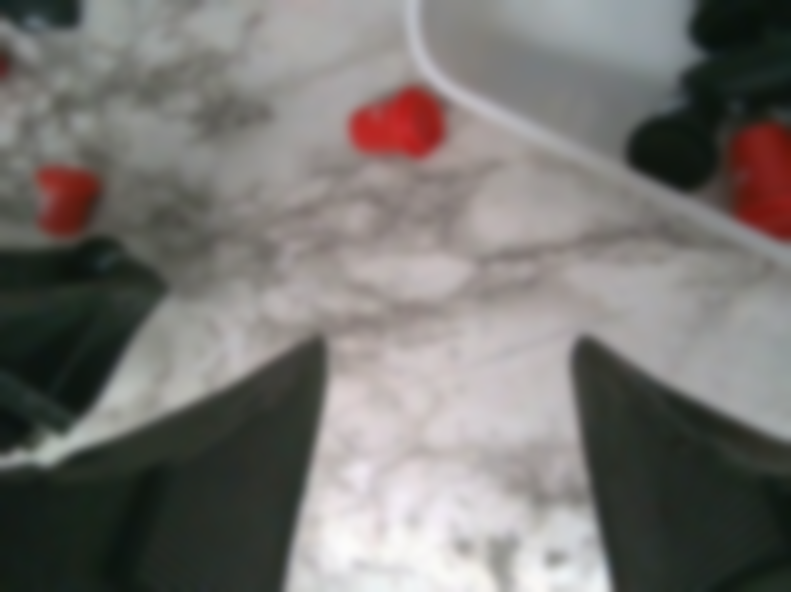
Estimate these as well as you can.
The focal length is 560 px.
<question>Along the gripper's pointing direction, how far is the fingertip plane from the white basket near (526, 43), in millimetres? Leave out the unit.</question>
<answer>202</answer>
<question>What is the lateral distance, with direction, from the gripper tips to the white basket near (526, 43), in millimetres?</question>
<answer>41 right</answer>
